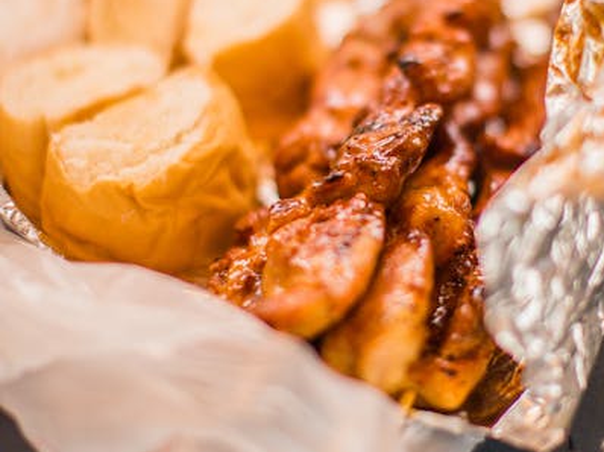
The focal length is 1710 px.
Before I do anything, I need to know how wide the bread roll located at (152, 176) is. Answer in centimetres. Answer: 5.8
